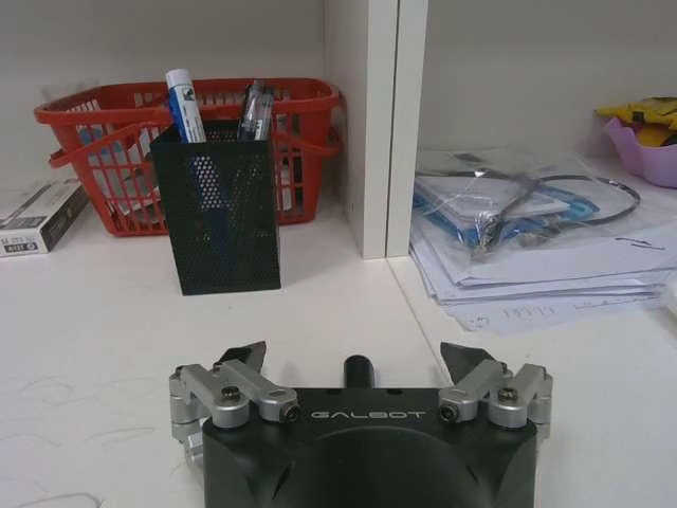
1. Estimate the camera's range to point column 48, row 191. (in centimeters)
42.8 cm
2. Estimate the camera's range to point column 513, row 228. (in centimeters)
32.4 cm
3. Estimate the camera's range to point column 544, row 109. (in centimeters)
54.4 cm
4. Estimate the camera's range to point column 344, row 368. (in centimeters)
21.7 cm
5. Estimate the camera's range to point column 533, row 70. (in centimeters)
51.7 cm
6. Estimate the camera's range to point column 651, row 316. (in centimeters)
27.0 cm
7. What depth would a depth sensor at the camera report for point column 664, row 289? (in centimeters)
27.6 cm
